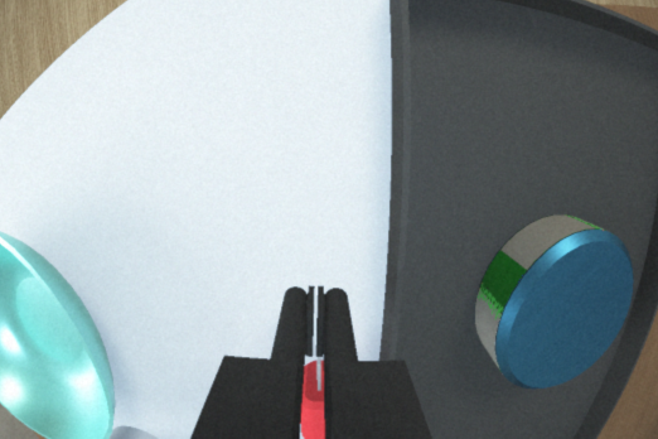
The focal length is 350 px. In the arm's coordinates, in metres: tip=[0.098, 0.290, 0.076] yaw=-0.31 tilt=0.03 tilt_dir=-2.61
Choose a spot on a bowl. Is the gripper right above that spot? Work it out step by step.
Bowl: at (27, 334)
Spot straight below the gripper: (317, 278)
Offset right in the picture ~ -0.205 m
Offset up in the picture ~ -0.062 m
Picture right, in the arm's axes = (cos(yaw), sin(yaw)) = (cos(-0.31), sin(-0.31)) = (0.952, -0.305)
Picture up, in the arm's axes = (-sin(yaw), cos(yaw)) = (0.305, 0.952)
Move = offset right * picture right + offset up * picture up = -0.205 * (0.952, -0.305) + (-0.062) * (0.305, 0.952) = (-0.214, 0.004) m
Target = tip + move = (0.098, 0.290) + (-0.214, 0.004) = (-0.116, 0.294) m
Length of the move = sqrt((-0.214)**2 + 0.004**2) = 0.214 m
Lined up (within 0.02 m)? 0.214 >= 0.02, so no
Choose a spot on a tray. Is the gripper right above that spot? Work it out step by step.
Tray: at (511, 159)
Spot straight below the gripper: (317, 278)
Offset right in the picture ~ 0.087 m
Offset up in the picture ~ 0.059 m
Picture right, in the arm's axes = (cos(yaw), sin(yaw)) = (cos(-0.31), sin(-0.31)) = (0.952, -0.305)
Picture up, in the arm's axes = (-sin(yaw), cos(yaw)) = (0.305, 0.952)
Move = offset right * picture right + offset up * picture up = 0.087 * (0.952, -0.305) + 0.059 * (0.305, 0.952) = (0.101, 0.030) m
Target = tip + move = (0.098, 0.290) + (0.101, 0.030) = (0.199, 0.320) m
Length of the move = sqrt(0.101**2 + 0.030**2) = 0.105 m
Lined up (within 0.02 m)? 0.105 >= 0.02, so no
